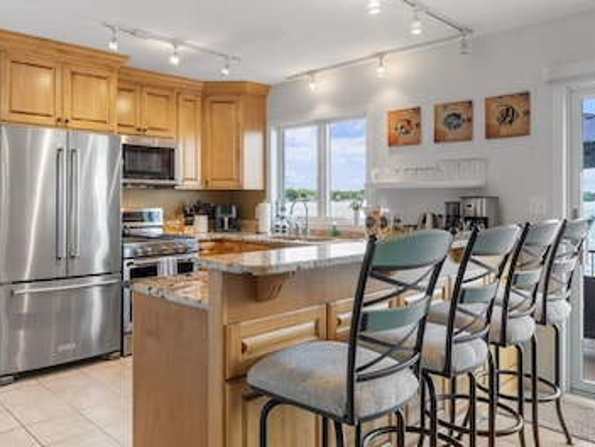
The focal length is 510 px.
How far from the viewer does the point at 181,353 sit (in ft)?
6.21

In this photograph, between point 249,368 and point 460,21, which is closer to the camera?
point 249,368

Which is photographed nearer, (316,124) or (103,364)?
(103,364)

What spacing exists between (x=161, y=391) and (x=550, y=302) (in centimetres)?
193

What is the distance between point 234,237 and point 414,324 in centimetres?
336

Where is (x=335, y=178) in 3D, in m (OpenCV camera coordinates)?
(0.36, -0.45, 5.11)

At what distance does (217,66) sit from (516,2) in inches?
99.1

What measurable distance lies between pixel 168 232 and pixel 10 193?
5.93ft

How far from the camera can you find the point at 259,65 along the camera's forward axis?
462 centimetres

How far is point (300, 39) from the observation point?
12.8ft

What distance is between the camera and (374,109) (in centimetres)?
457

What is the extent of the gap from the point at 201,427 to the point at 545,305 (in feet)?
5.69

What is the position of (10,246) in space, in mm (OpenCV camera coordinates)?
(-2021, 160, 3476)

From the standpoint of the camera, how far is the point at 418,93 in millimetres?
4270

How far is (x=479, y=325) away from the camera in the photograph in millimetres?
2239

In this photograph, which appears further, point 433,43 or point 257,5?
point 433,43

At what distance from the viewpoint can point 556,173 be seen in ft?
11.7

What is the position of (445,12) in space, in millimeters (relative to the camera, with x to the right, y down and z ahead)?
(955, -1381, 3398)

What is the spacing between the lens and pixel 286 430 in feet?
6.43

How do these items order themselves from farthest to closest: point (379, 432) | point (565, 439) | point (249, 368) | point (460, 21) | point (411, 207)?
point (411, 207) → point (460, 21) → point (565, 439) → point (379, 432) → point (249, 368)

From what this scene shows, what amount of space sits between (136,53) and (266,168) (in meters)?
1.90

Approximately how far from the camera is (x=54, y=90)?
3.76 meters

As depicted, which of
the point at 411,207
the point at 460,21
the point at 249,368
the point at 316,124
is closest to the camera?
the point at 249,368
